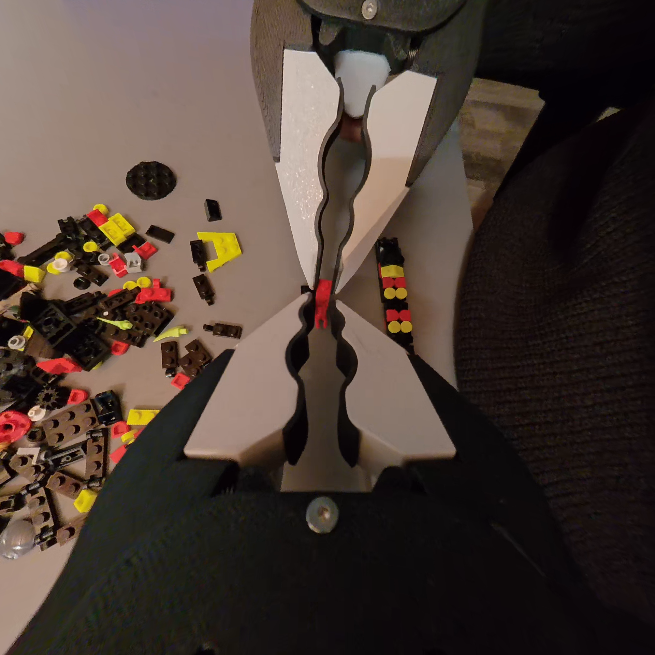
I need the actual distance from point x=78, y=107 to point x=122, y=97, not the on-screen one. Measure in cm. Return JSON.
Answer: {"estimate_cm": 3}
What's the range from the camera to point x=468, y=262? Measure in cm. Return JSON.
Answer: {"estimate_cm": 21}
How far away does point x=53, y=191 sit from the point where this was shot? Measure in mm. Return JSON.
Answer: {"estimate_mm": 190}
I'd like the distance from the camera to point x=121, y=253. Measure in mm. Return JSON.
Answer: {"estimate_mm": 183}
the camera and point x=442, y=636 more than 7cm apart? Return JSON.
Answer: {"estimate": false}
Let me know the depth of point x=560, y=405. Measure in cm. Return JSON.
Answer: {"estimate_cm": 14}
